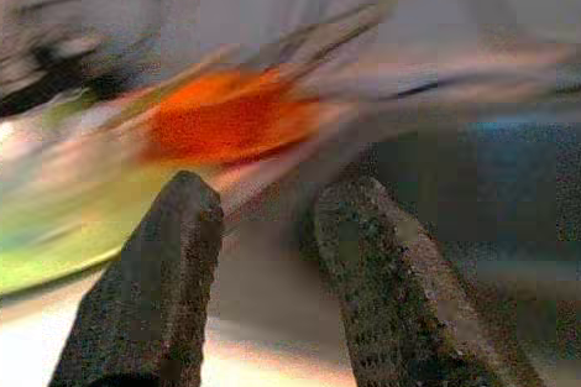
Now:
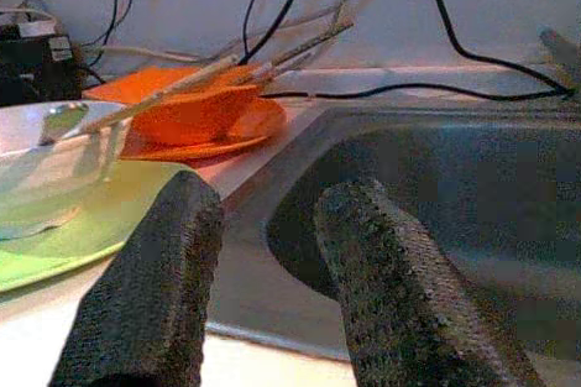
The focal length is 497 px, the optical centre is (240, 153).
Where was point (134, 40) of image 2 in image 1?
[167, 51]
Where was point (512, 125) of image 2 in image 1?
[569, 116]
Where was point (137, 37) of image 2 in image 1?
[172, 48]
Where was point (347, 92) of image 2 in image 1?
[387, 91]
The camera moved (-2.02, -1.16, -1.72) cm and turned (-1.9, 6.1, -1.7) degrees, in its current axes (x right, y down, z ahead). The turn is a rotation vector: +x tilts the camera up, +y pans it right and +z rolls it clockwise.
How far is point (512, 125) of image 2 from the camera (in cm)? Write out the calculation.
Match in image 1: (569, 116)
Lens distortion: small
Without the rotation = (569, 116) rotated by (1.9, -6.1, 1.7) degrees = (499, 111)
Disparity in y = 111 - 125 = -14 px
Pixels from centre = 111 - 153 = -42 px
Depth = (focal length * move down - pixels from centre * move ahead) / disparity = (497 * (-1.16) - (-42) * (-1.72)) / (-14) = (-576.52 - 72.24) / (-14) = -648.76 / (-14) = 46.3 cm
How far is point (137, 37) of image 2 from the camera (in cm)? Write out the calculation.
Match in image 1: (172, 48)
Lens distortion: small
Without the rotation = (172, 48) rotated by (1.9, -6.1, 1.7) degrees = (120, 25)
Disparity in x = 120 - 137 = -17 px
Pixels from centre = 120 - 240 = -120 px
Depth = (focal length * move right - pixels from centre * move ahead) / disparity = (497 * (-2.02) - (-120) * (-1.72)) / (-17) = (-1003.94 - 206.4) / (-17) = -1210.34 / (-17) = 71.2 cm
